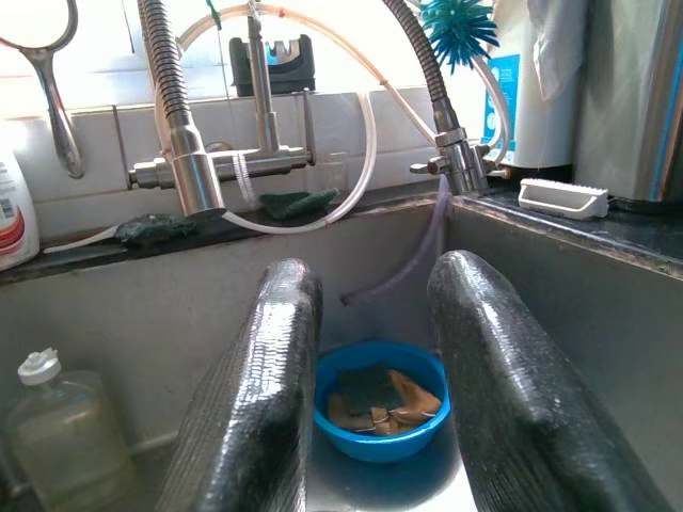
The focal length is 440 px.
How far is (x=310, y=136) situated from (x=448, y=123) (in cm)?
17.6

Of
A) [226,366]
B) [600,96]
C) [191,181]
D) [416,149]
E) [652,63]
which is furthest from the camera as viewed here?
[416,149]

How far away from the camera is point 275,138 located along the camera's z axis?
43.9cm

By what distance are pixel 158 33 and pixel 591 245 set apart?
0.34m

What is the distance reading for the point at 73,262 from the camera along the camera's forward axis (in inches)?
15.30

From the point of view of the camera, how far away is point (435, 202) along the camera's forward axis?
1.682ft

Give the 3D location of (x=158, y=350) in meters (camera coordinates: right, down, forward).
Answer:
(-0.190, 0.103, 0.433)

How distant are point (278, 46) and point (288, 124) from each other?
0.09 meters

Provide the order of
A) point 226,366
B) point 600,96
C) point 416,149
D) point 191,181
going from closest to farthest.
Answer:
point 226,366 < point 191,181 < point 600,96 < point 416,149

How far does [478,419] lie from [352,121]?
0.47 m

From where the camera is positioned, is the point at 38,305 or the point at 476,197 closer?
the point at 38,305

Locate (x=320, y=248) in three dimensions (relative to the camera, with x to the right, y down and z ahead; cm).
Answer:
(-2.6, -0.3, 47.4)

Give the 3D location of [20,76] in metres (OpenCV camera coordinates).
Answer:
(-0.321, -0.173, 0.419)

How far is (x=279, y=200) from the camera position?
477 millimetres

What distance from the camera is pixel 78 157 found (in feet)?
1.37

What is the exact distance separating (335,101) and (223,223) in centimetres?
19.1

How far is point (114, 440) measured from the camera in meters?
0.40

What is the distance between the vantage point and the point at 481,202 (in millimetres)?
461

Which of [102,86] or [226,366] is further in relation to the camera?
[102,86]

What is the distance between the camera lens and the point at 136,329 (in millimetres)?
418

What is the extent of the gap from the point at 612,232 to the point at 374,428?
0.934 ft

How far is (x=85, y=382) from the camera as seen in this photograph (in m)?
0.38

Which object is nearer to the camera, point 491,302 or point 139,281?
point 491,302
